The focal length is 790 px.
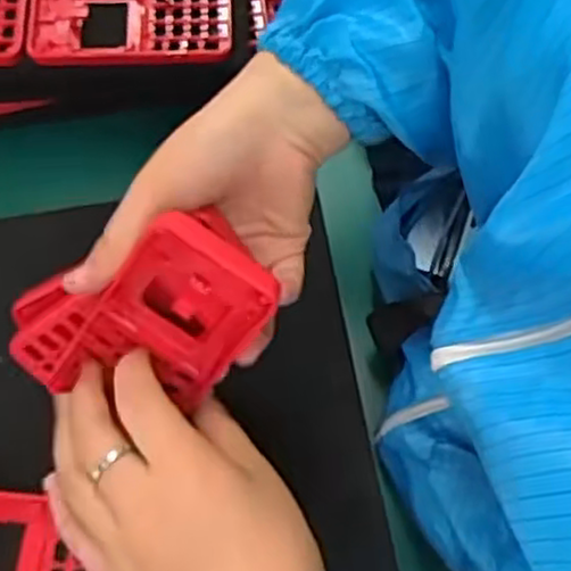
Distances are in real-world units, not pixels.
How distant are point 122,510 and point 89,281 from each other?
0.301 feet

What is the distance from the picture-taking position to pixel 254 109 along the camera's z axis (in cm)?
35.2

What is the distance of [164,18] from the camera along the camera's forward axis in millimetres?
499

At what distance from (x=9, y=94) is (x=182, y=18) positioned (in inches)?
4.79

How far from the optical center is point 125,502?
342mm

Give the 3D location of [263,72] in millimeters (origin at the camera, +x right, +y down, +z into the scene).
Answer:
(-10, -100, 357)

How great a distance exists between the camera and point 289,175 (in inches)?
14.55

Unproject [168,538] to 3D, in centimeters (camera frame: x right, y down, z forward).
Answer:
(-4.4, 9.4, 33.5)

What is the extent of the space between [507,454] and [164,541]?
15.2cm

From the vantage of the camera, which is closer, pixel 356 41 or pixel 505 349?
pixel 505 349

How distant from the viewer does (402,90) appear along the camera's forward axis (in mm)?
349

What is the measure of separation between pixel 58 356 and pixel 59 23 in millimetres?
217

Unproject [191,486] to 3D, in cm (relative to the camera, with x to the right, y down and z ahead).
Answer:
(-3.6, 7.6, 33.7)

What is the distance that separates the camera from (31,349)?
405mm

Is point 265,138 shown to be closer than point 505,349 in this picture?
No

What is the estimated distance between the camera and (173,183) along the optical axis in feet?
1.14

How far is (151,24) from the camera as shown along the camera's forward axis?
0.50m

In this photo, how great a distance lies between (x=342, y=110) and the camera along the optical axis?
1.171ft

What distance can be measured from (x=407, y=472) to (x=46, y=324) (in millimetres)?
210

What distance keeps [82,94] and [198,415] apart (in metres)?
0.25
